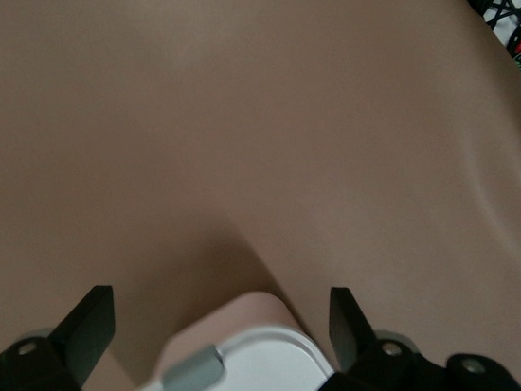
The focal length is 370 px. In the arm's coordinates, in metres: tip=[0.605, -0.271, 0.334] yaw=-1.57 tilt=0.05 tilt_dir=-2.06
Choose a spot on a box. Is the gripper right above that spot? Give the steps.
Box: at (251, 353)
Where the gripper would land: (225, 186)
Gap right in the image ≈ 0.024 m
Gap up in the image ≈ -0.144 m
Image right, in the arm's axes = (cos(yaw), sin(yaw)) = (cos(-1.57), sin(-1.57)) = (0.001, -1.000)
Image up, in the arm's axes = (-sin(yaw), cos(yaw)) = (1.000, 0.001)
Move = gap right × image right + gap up × image up = 0.024 × (0.001, -1.000) + (-0.144) × (1.000, 0.001) = (-0.144, -0.024) m
New position = tip + move = (0.605, -0.271) + (-0.144, -0.024) = (0.461, -0.295) m
Distance to move = √((-0.144)² + (-0.024)²) = 0.146 m
Lined up (within 0.02 m)? 0.146 ≥ 0.02, so no
